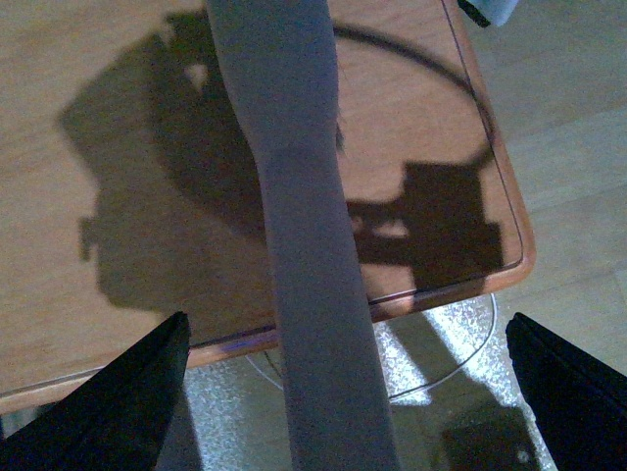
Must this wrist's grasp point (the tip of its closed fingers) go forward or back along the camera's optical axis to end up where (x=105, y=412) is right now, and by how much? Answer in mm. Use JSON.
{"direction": "back", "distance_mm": 32}

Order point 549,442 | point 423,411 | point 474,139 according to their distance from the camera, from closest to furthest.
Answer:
point 549,442, point 474,139, point 423,411

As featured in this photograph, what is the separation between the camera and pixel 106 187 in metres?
0.19

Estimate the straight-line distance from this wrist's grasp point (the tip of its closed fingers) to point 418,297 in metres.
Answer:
0.07

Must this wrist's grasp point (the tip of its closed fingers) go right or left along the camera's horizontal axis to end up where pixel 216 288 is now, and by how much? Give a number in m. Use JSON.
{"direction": "left", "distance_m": 0.052}

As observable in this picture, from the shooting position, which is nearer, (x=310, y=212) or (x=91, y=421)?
(x=91, y=421)

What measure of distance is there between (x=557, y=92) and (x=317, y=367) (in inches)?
32.85

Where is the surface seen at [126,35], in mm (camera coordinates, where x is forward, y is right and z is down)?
(190, -92, -100)

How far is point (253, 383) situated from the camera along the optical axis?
0.69m

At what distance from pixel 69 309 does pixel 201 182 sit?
0.291 ft

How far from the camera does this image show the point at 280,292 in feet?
0.31

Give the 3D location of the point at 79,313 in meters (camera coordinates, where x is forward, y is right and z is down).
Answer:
(0.184, -0.111, 0.035)

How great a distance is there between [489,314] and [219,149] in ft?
1.97

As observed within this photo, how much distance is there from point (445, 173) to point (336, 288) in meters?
0.10

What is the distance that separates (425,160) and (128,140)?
0.14m

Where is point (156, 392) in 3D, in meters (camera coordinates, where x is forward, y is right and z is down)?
(0.080, -0.032, 0.031)

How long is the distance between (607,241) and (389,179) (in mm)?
676

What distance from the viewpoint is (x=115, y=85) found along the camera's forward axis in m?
0.19

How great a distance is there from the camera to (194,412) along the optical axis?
0.70m

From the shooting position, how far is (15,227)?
19.1 cm

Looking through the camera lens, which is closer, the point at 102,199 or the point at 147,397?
the point at 147,397

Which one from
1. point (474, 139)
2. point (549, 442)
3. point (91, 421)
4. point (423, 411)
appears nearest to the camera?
point (91, 421)

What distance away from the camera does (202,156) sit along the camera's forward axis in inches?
7.08

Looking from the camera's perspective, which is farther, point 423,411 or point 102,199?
point 423,411

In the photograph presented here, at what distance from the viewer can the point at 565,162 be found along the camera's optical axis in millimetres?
700

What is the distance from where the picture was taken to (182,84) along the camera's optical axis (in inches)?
7.23

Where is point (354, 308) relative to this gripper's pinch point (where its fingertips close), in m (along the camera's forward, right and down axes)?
(-0.008, 0.002, -0.006)
